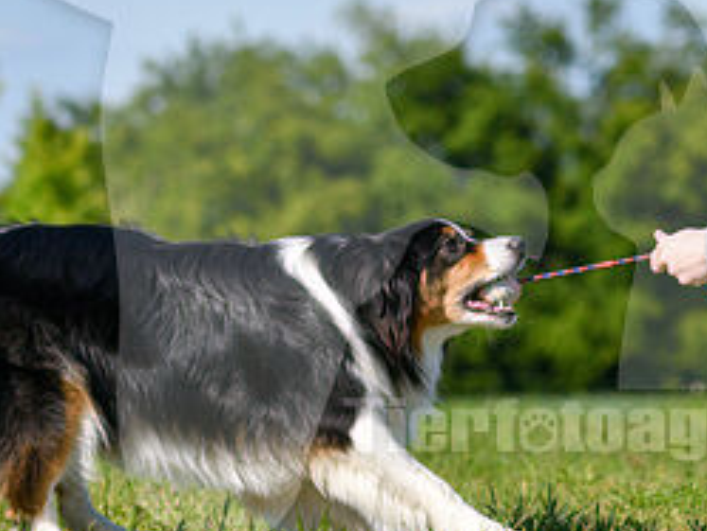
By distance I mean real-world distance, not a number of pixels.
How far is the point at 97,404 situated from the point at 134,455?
224 millimetres

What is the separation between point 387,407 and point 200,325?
2.28ft

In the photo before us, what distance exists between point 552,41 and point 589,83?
0.19 metres

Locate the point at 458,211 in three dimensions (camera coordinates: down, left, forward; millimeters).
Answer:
(-179, -348, 5001)

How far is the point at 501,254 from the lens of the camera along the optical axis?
508cm

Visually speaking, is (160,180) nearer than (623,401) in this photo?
Yes

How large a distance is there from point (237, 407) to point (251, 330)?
0.26m

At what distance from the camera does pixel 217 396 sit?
520cm

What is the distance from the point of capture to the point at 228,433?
5184 mm

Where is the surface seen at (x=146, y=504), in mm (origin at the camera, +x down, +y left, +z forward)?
(927, 796, 6012)

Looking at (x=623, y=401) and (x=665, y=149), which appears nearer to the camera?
(x=665, y=149)

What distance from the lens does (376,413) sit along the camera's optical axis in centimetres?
509

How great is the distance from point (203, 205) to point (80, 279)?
62 cm

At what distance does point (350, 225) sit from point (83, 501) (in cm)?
133

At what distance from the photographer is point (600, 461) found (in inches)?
295

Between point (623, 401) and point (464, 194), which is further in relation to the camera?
point (623, 401)

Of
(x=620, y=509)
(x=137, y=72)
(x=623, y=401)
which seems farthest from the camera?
(x=623, y=401)

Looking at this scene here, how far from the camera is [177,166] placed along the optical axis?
4.75 m

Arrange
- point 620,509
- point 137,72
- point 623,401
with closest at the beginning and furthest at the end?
point 137,72 < point 620,509 < point 623,401

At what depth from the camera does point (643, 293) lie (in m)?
5.92

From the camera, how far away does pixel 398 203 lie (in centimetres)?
494

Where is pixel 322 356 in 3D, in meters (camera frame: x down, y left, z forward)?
(0.31, 0.10, 5.13)

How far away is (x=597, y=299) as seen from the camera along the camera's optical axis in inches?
231
